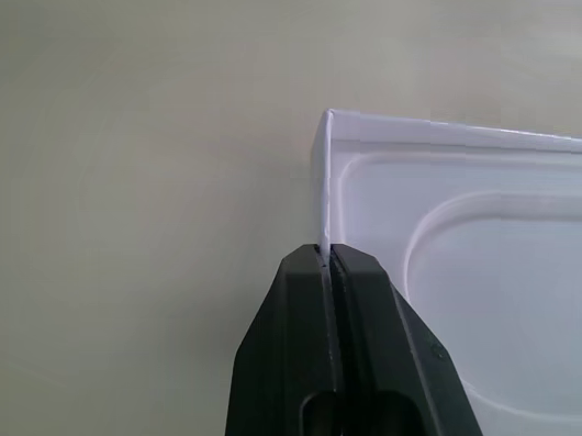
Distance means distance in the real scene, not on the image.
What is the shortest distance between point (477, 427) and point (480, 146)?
0.094 meters

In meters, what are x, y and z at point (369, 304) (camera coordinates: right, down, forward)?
(0.012, 0.014, 0.068)

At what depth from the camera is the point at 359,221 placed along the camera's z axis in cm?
11.5

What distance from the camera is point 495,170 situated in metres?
0.128

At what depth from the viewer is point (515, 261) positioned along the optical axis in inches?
4.66

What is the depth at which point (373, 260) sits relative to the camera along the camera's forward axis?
0.269ft

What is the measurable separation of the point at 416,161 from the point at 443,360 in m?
0.073

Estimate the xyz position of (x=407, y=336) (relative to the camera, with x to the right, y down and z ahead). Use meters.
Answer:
(0.017, 0.018, 0.064)

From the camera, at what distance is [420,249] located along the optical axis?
11.6cm

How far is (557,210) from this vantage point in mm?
127

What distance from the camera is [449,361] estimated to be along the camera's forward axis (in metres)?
0.064

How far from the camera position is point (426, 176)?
12.4 centimetres

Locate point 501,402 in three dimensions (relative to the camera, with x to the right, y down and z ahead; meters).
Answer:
(0.047, 0.041, 0.096)

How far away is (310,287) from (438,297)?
0.053 m

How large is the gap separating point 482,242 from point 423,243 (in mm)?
18

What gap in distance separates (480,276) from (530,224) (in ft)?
0.081

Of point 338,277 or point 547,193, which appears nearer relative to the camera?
point 338,277

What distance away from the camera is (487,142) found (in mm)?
131
